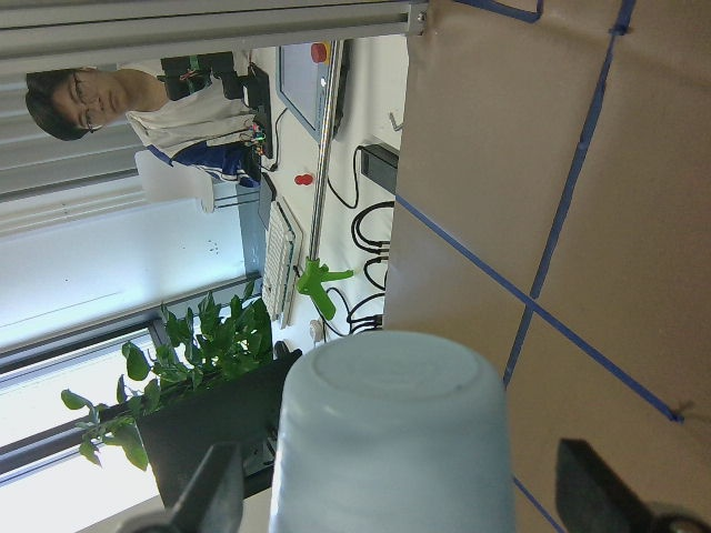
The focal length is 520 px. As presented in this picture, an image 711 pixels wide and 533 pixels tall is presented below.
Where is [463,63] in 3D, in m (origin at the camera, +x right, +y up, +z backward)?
(0.103, 0.196, -0.500)

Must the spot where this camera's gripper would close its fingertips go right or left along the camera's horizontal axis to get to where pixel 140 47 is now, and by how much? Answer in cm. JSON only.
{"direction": "left", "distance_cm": 18.0}

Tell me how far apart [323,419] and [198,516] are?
0.113 ft

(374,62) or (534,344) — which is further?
(374,62)

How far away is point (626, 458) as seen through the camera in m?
0.47

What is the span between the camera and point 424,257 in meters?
0.65

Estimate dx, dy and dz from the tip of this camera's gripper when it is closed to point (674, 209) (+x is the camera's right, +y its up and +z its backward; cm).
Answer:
(21.2, 9.8, -20.4)

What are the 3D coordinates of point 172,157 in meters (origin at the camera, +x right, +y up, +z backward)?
(-0.548, 0.325, -1.532)

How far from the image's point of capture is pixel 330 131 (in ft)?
2.76

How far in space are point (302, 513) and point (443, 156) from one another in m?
0.49

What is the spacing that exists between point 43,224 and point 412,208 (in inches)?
129.65

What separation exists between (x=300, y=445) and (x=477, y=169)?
1.458 feet

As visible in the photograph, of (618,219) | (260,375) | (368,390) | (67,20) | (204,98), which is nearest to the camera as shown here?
(368,390)

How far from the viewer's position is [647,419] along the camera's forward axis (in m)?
0.43

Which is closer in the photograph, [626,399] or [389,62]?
[626,399]

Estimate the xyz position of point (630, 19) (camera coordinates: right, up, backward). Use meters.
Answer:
(0.187, 0.170, -0.353)

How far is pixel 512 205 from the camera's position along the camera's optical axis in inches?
19.64

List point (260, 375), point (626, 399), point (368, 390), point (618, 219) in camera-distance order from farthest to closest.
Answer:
point (260, 375)
point (626, 399)
point (618, 219)
point (368, 390)

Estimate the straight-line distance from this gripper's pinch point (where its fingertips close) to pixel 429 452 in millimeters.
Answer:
41

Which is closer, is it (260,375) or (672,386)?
(672,386)

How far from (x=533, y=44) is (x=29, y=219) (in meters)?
3.50

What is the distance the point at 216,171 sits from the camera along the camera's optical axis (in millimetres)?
1600

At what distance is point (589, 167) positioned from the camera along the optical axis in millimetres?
414

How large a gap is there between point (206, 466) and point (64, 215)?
11.915ft

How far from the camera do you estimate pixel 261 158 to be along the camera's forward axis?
1.30 m

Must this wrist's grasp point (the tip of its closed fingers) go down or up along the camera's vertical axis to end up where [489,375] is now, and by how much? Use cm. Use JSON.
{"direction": "up", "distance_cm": 2.9}

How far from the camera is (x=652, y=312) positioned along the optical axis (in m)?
0.40
